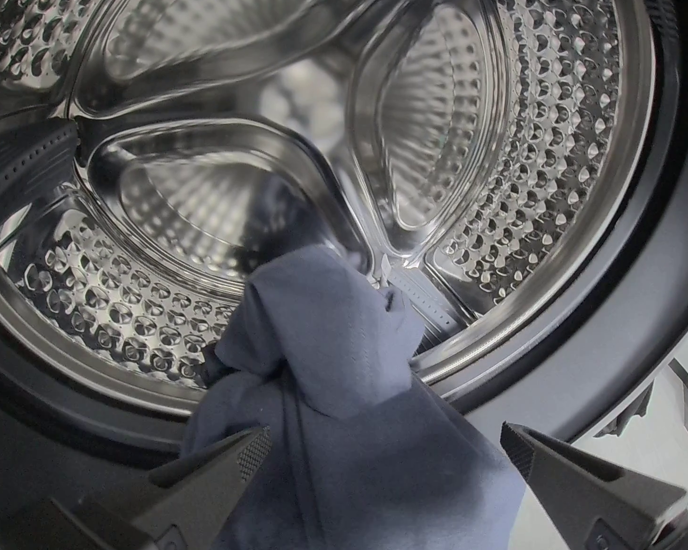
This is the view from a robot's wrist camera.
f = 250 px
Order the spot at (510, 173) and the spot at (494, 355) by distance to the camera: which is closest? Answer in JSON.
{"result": "spot at (494, 355)"}
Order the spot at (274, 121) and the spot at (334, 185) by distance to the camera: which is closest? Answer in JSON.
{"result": "spot at (274, 121)"}
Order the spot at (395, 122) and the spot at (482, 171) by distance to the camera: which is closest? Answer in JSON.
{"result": "spot at (395, 122)"}
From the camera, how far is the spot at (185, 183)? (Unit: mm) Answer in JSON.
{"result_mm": 237}
